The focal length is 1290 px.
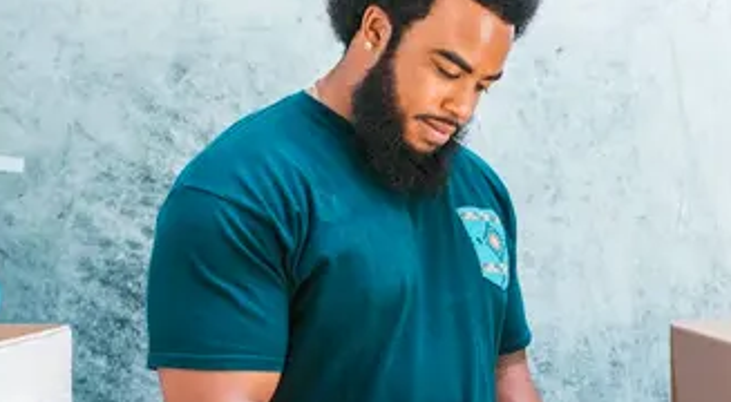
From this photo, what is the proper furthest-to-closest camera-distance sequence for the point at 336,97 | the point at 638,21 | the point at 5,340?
the point at 638,21 > the point at 336,97 > the point at 5,340

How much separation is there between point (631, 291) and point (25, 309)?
1.01 meters

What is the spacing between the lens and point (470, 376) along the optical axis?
1.47 metres

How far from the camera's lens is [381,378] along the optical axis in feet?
4.51

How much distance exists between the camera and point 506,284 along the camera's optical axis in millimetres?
1576

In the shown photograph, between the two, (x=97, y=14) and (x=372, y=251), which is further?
(x=97, y=14)

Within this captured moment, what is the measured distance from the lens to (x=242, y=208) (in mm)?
1302

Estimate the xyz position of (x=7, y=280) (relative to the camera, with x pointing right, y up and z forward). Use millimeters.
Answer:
(-600, -133, 2172)

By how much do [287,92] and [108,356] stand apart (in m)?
0.53

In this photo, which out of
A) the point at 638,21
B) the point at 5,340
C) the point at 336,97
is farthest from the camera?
the point at 638,21

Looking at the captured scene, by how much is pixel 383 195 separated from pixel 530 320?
29.7 inches

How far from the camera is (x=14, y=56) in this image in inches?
85.6

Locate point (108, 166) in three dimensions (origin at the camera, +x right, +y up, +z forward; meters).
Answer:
(-0.43, 0.06, 2.16)

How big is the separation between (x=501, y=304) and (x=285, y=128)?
357 millimetres

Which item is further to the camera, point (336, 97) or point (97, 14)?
point (97, 14)

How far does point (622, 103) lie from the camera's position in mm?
2104

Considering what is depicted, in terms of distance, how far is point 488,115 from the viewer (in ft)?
6.94

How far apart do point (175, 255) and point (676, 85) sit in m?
1.10

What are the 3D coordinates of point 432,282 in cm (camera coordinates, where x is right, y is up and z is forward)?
(8, -9, 144)

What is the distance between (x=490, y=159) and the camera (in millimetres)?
2118

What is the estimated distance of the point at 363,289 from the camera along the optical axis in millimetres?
1352

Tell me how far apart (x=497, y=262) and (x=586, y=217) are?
60 centimetres
